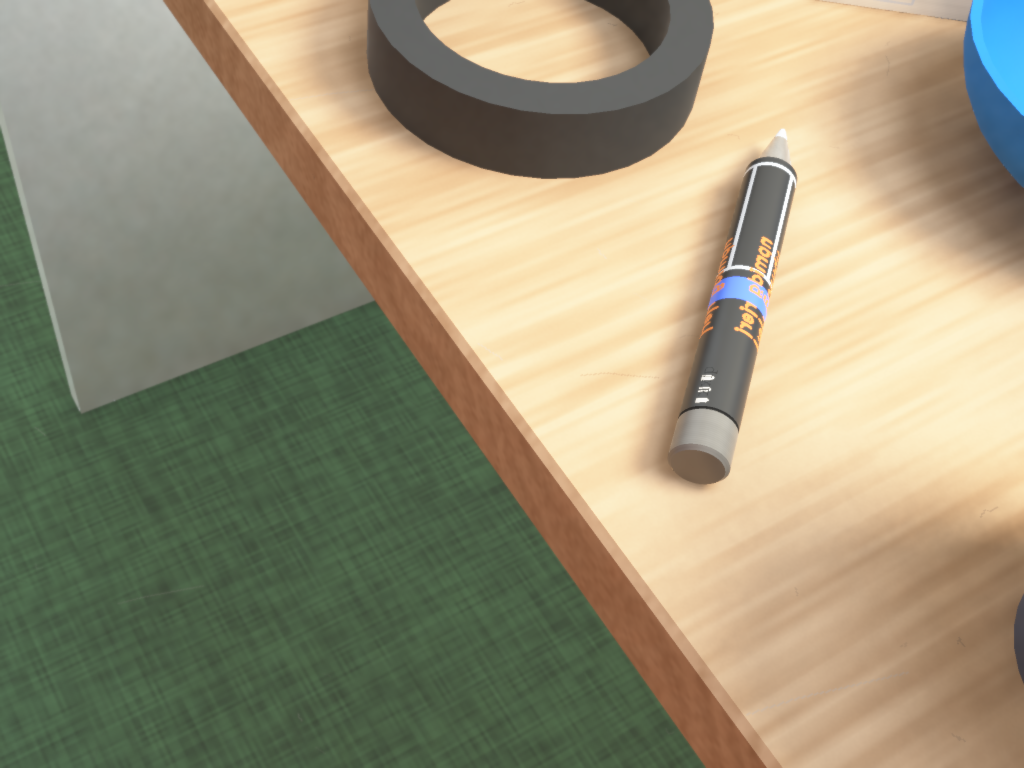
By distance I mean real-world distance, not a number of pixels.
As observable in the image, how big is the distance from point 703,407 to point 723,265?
0.166 feet

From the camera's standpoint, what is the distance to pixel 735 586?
0.976ft

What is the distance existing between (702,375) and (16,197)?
0.993 m

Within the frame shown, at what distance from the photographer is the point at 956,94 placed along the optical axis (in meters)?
0.416

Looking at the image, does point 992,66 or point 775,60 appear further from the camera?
point 775,60

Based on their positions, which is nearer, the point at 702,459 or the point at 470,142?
the point at 702,459

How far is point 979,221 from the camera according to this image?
381mm

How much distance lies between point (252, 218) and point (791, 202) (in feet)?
2.221

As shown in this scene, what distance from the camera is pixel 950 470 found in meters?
0.324

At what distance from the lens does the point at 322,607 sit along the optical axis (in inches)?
37.59

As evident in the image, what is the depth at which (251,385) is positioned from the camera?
3.507 ft

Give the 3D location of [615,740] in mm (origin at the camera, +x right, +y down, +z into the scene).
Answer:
(73, 250, 917)

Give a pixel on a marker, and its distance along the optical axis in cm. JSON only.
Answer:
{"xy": [734, 320], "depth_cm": 32.7}

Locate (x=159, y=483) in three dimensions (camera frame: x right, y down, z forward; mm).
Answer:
(-271, 76, 1003)

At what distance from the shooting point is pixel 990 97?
1.174ft

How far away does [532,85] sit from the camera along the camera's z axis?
1.178 ft

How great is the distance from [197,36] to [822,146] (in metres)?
0.203

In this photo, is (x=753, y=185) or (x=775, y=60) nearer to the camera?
(x=753, y=185)
